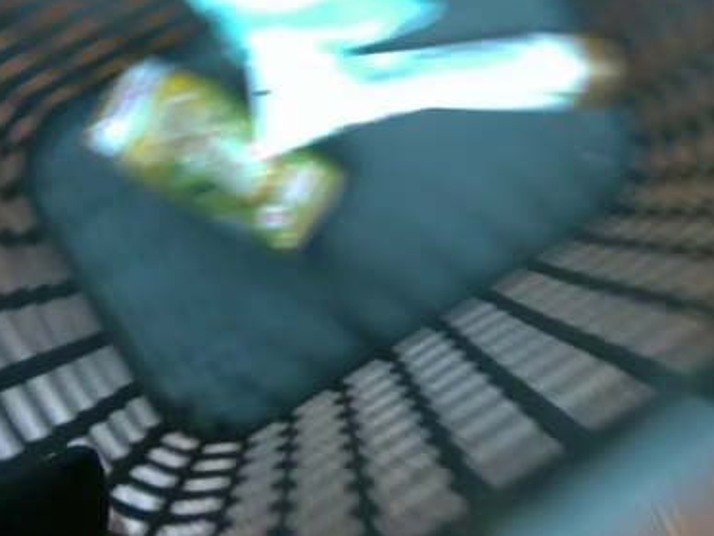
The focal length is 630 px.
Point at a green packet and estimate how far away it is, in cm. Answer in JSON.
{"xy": [171, 127], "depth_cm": 35.6}
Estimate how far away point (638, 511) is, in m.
0.176
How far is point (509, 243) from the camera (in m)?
0.419
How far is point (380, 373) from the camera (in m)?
0.367
